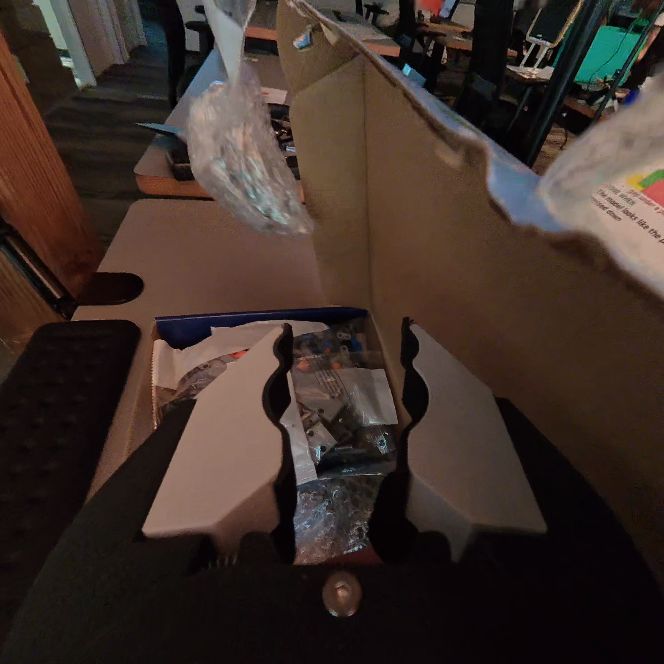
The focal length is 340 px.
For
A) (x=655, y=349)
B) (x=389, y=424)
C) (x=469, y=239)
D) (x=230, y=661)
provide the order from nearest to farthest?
(x=230, y=661)
(x=655, y=349)
(x=469, y=239)
(x=389, y=424)

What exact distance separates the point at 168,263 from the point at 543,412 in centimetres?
50.4

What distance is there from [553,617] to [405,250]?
0.212m

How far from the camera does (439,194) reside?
167 millimetres

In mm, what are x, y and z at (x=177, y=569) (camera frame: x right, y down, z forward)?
(-25, 39, 54)

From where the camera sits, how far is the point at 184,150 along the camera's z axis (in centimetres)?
67.0

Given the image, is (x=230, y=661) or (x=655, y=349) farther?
(x=655, y=349)

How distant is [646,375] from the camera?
0.264 feet

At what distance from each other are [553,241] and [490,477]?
95 mm

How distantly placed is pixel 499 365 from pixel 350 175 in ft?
0.635

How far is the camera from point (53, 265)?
60.3 cm

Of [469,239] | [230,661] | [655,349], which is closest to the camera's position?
[230,661]

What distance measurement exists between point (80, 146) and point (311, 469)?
10.355 ft

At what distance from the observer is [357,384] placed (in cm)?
31.7

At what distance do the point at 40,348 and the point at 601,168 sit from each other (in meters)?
0.480

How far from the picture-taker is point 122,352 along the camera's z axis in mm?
368

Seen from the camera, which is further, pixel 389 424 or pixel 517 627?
pixel 389 424

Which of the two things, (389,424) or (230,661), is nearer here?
(230,661)

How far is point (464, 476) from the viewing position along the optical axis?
2.67 inches

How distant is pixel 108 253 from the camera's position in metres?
0.506

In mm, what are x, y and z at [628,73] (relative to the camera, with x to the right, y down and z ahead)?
(2064, -1776, 2412)

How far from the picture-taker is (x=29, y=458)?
276 mm

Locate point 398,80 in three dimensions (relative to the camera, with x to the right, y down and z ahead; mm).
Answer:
(31, -113, 162)
